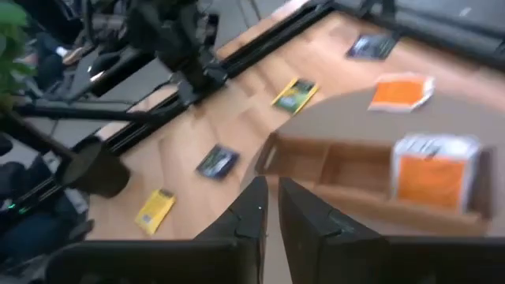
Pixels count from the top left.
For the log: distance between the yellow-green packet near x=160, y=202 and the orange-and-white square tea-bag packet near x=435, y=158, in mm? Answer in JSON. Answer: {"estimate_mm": 422}
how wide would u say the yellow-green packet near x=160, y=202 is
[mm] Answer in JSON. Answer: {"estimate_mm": 73}
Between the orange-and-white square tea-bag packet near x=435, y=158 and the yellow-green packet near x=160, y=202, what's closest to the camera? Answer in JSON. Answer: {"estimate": "orange-and-white square tea-bag packet"}
